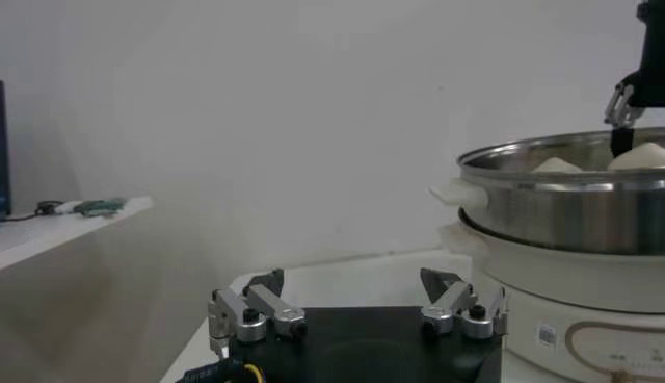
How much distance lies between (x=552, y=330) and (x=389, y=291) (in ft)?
0.896

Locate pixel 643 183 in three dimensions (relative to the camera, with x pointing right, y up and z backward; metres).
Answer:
(0.241, 0.009, -0.264)

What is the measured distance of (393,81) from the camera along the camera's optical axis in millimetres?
663

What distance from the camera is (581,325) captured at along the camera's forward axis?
0.318 meters

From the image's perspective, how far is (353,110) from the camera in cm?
67.8

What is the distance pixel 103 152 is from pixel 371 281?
2.038 feet

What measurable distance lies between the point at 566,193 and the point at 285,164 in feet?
1.701

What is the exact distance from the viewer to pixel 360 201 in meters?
0.717

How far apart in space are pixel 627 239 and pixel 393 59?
1.627 feet

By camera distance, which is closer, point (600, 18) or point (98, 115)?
point (600, 18)

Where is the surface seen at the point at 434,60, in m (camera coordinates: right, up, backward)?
(0.190, 0.255, -0.651)

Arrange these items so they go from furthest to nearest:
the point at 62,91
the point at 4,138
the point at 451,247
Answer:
the point at 62,91
the point at 4,138
the point at 451,247

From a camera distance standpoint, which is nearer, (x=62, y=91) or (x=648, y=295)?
(x=648, y=295)

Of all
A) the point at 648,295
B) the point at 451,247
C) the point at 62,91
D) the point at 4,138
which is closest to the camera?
the point at 648,295

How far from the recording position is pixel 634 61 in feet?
2.059

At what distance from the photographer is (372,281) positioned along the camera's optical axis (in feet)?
2.048

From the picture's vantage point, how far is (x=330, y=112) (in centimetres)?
68.2

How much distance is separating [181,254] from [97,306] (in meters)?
0.254

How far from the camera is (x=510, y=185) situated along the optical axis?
0.333m

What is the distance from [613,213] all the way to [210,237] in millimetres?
695

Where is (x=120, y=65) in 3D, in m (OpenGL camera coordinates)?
(-0.436, 0.261, -0.683)

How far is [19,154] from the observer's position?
2.399 ft

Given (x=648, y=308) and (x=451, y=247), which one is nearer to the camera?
(x=648, y=308)
